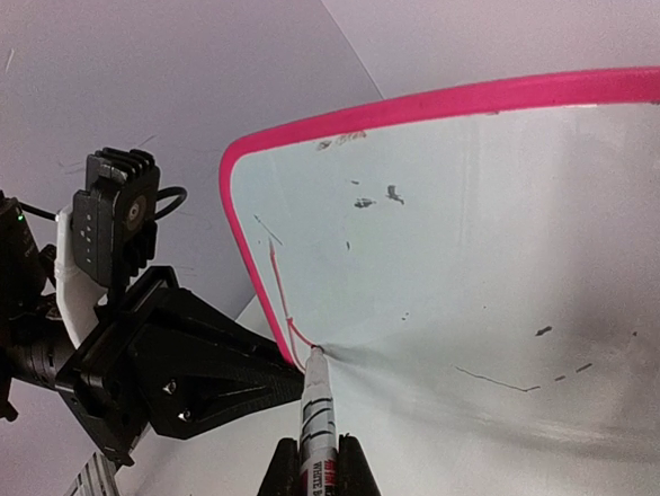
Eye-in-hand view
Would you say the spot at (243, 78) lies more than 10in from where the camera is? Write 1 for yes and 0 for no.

1

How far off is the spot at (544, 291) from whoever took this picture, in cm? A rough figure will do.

7

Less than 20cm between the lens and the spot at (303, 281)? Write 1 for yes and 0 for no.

1

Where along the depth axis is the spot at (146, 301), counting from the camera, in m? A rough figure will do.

0.18

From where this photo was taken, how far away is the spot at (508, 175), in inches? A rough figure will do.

3

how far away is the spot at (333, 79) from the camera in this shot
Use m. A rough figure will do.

0.56

